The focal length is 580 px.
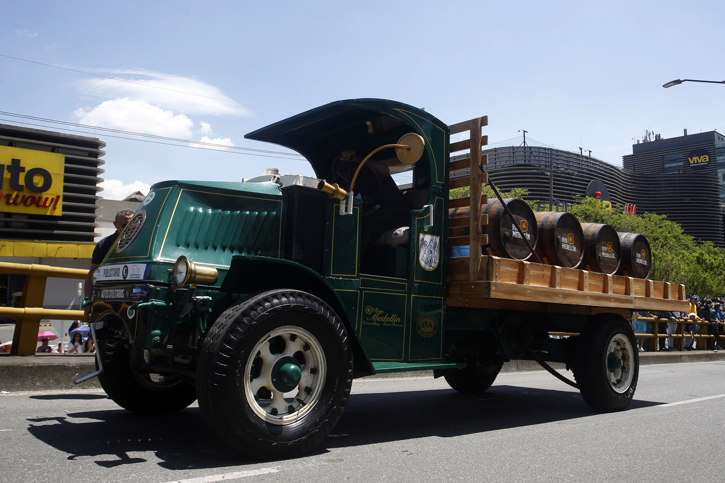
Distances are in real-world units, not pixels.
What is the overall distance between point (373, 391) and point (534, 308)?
2.38 metres

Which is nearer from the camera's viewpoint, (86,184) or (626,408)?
(626,408)

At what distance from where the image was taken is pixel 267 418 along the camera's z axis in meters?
3.54

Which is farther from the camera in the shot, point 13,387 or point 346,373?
point 13,387

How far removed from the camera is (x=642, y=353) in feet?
48.7

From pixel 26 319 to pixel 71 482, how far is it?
373 cm

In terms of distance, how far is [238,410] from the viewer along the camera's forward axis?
131 inches

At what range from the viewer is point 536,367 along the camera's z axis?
38.0ft

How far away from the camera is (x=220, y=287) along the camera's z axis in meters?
3.88

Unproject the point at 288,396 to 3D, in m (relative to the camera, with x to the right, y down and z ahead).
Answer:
(-0.79, 1.65, 6.16)

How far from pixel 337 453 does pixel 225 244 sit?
5.41 ft

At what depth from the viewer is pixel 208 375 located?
330cm

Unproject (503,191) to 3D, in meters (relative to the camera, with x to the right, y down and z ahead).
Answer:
(11.87, -4.25, 48.72)

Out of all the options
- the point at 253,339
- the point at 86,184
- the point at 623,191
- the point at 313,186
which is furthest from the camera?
the point at 623,191

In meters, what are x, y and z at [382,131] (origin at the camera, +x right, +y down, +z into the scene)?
(0.21, -1.12, 5.90)

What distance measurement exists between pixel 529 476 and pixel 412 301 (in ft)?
5.97

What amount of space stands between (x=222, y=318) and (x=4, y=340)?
12.1 meters

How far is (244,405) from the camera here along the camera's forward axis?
133 inches

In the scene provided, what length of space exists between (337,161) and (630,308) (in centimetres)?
388

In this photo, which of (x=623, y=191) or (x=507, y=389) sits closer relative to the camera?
(x=507, y=389)

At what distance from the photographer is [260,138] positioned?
598 cm

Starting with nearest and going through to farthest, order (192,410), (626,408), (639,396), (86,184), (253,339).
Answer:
(253,339) → (192,410) → (626,408) → (639,396) → (86,184)

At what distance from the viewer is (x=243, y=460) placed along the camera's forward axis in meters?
3.45
